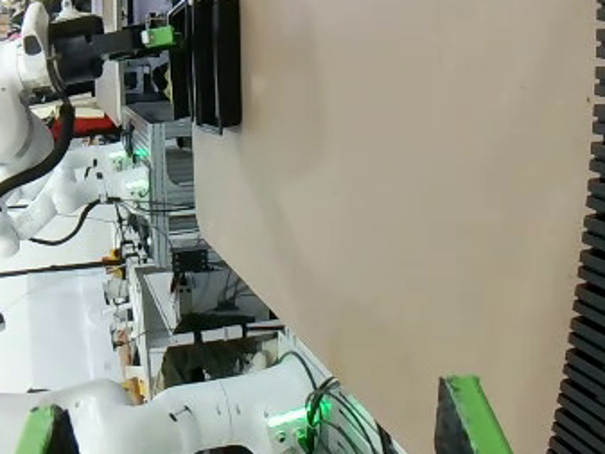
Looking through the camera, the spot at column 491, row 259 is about 367 mm away.
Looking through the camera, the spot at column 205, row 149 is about 990 mm away.
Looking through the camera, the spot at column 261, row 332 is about 2992 mm away.
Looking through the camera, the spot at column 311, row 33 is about 573 mm away.
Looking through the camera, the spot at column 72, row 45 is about 820 mm away.
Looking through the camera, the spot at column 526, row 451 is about 341 mm away.
